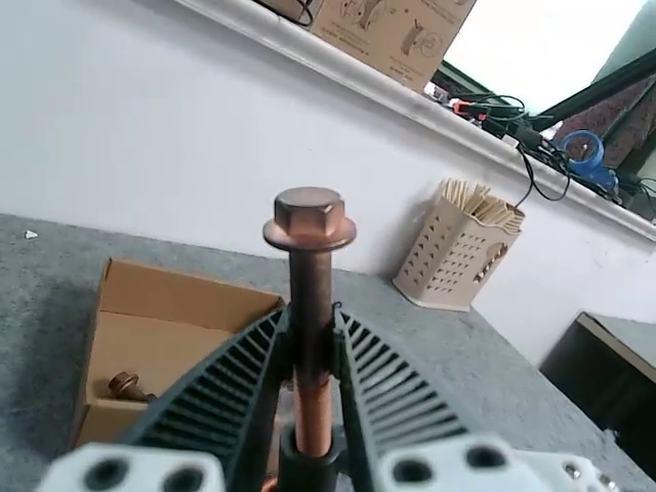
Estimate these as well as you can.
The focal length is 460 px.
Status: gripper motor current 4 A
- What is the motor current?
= The gripper motor current is 4 A.
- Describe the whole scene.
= A robot gripper holds a flanged, copper-coloured bolt in the middle of the view, over a grey surface beside a white wall. Behind it are an open cardboard box with another bolt inside and a beige perforated holder filled with thin wooden sticks. A ledge above holds a printed cardboard box, tangled cables and a blue round item next to a bright window.
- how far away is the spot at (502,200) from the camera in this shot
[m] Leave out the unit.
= 0.685
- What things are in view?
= There are copper-coloured bolts, a dark ribbed gripper, an open cardboard box, a beige holder full of thin sticks, a ledge with cables and a blue round item, and a dark box-like object on the right.
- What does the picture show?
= A gripper with dark ribbed fingers holds a copper-coloured hex-head bolt upright above a grey surface, with an open cardboard box behind it.
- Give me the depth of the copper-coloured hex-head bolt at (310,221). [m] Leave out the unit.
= 0.101
